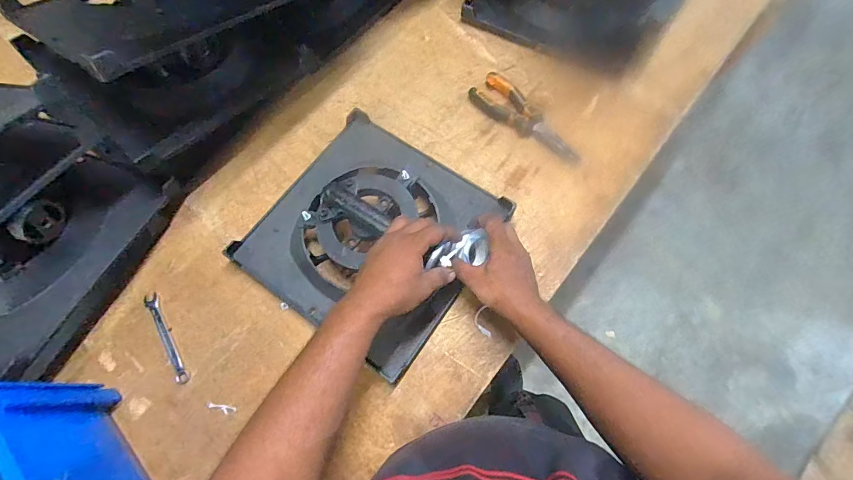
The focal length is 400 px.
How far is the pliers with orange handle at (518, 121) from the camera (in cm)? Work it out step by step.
Opposite edges: (485, 84), (579, 160)
Physical span across the view ≈ 19.5 cm
Span in pixels = √((579 - 485)² + (160 - 84)²) = 121 px
Depth = focal length × physical span / span in pixels = 400 × 19.5 / 121 = 64.5 cm
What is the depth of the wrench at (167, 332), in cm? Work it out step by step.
Opposite edges: (149, 294), (183, 383)
Physical span across the view ≈ 13.1 cm
Span in pixels = √((183 - 149)² + (383 - 294)²) = 95 px
Depth = focal length × physical span / span in pixels = 400 × 13.1 / 95 = 55.2 cm
